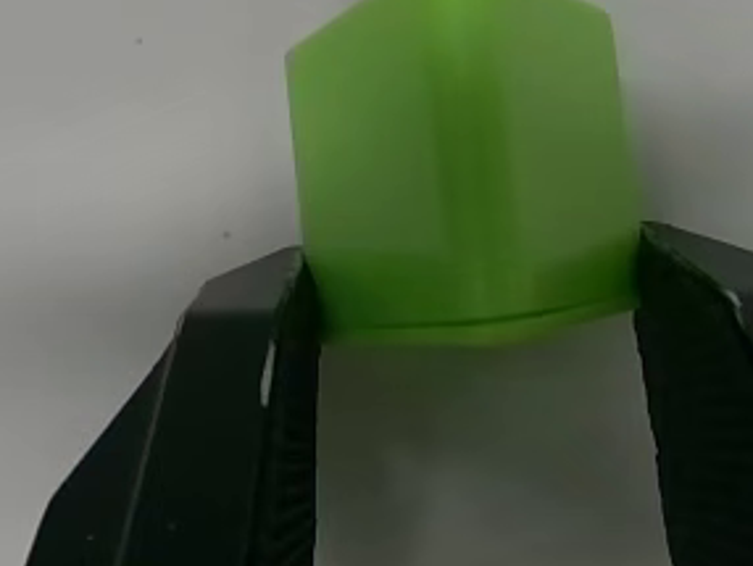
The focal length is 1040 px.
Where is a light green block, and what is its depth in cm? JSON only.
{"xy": [451, 151], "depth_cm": 7.8}
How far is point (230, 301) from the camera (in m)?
0.082
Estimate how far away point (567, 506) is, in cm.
9.4
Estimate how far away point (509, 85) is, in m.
0.080
